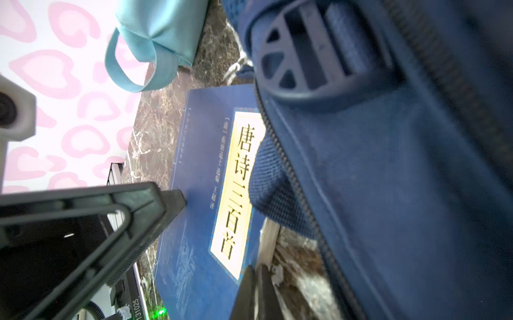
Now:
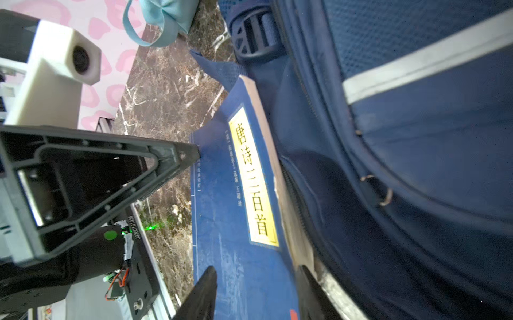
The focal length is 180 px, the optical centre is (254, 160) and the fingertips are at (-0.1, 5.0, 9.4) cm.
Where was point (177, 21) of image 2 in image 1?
[175, 53]
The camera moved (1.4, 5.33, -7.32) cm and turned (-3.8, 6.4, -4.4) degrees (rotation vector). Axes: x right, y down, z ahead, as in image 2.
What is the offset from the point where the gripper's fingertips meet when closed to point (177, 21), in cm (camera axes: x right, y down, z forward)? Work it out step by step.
Same point in image 1: (175, 53)
Lens distortion: small
With the camera's turn undone = (175, 53) rotated by (3.8, -6.4, 4.4) degrees = (155, 22)
Disparity in x = 155 - 177 = -22 px
Pixels from centre = 155 - 254 = -99 px
Depth = (focal length * move right - pixels from centre * move ahead) / disparity = (180 * 1.4 - (-99) * (-7.32)) / (-22) = (252 - 724.68) / (-22) = -472.68 / (-22) = 21.5 cm
Right of the camera ≈ -9.3 cm
Down from the camera ≈ -15.6 cm
Offset = (right, down, depth) - fingertips = (-9.3, -15.6, 21.5) - (-0.1, 5.0, 9.4) = (-9.2, -20.6, 12.1) cm
Between the fingers? no
